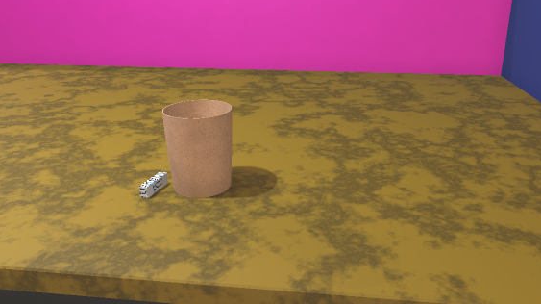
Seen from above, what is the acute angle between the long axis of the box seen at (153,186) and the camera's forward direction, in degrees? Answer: 20
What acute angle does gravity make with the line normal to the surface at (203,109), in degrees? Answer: 89
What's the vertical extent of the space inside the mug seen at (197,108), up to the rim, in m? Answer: 0.109
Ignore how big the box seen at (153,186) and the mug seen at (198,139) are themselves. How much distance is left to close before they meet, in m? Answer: 0.009
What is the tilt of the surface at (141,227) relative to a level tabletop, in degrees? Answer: 0
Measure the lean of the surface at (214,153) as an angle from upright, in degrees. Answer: 3
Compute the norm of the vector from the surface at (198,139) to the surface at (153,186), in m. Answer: 0.103
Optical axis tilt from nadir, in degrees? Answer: 68
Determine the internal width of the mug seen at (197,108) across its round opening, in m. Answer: 0.091
